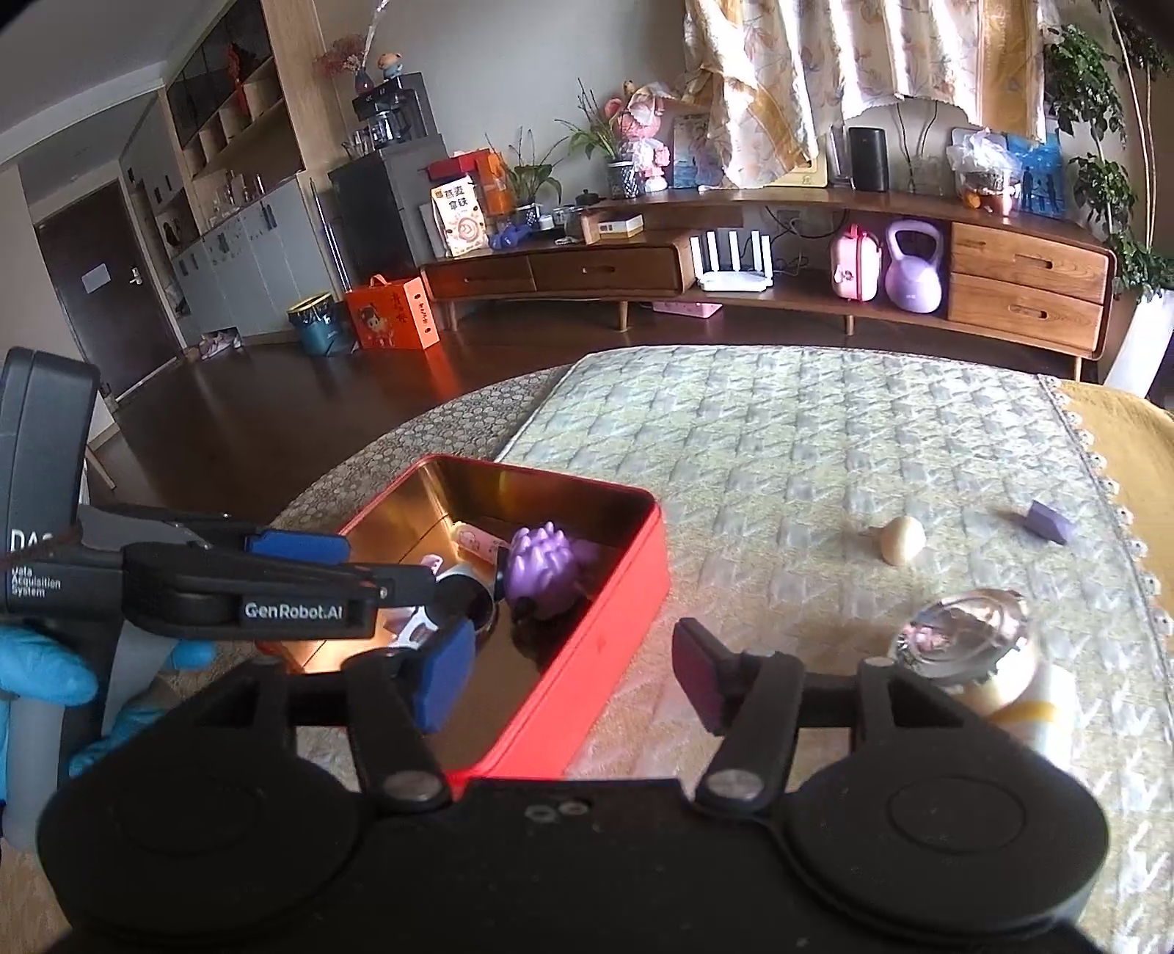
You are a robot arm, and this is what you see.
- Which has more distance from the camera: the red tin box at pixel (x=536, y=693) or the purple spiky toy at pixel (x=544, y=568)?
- the purple spiky toy
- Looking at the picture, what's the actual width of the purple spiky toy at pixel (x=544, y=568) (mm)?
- 43 millimetres
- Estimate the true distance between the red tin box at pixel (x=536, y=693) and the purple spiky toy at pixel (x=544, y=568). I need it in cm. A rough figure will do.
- 8 centimetres
